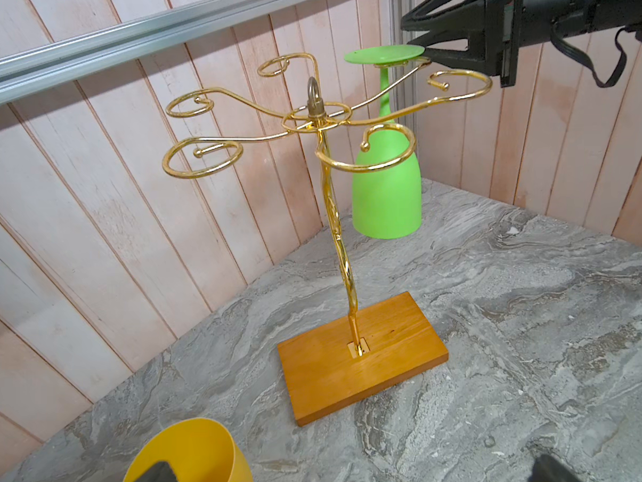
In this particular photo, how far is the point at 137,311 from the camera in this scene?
57.0 centimetres

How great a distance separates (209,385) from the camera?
20.34 inches

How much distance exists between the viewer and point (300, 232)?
744mm

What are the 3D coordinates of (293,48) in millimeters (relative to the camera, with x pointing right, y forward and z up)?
(-41, 624, 292)

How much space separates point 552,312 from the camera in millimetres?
478

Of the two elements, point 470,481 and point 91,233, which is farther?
point 91,233

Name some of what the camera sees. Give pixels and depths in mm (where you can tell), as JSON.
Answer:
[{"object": "wine glass rack", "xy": [315, 109]}, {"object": "tabletop", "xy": [626, 358], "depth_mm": 406}]

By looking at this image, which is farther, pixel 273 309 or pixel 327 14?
pixel 327 14

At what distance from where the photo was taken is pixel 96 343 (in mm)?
543

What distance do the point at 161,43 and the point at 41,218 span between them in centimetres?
24.2

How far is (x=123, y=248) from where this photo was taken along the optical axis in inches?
21.11

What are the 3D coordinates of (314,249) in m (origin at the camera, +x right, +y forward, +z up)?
(-0.009, 0.699, -0.020)

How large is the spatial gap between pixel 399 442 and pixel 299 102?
1.756ft

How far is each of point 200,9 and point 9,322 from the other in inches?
16.83

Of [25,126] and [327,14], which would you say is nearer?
[25,126]

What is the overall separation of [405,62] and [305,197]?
16.37 inches

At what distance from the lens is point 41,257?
1.564ft

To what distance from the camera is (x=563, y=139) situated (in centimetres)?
62.5
